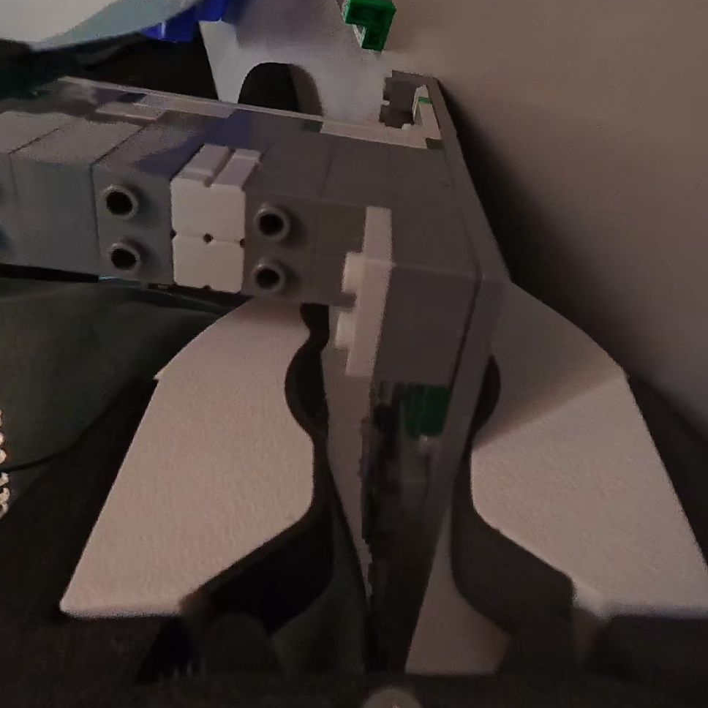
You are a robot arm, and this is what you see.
1. Looking at this photo, what's the depth of the surface at (398, 662)?
about 111 mm
2. Roughly how much farther back than the surface at (41, 100) is the surface at (99, 349)?
about 238 mm
3. Estimate the camera's range to the surface at (253, 9).
about 389 mm
4. Given the surface at (153, 632) and the surface at (355, 502), return the one closer to the camera.
the surface at (153, 632)
5. Estimate how far the surface at (494, 359) lies from the surface at (99, 349) in the physical scene.
about 302 mm
6. Depth to the surface at (494, 359), please.
about 98 mm
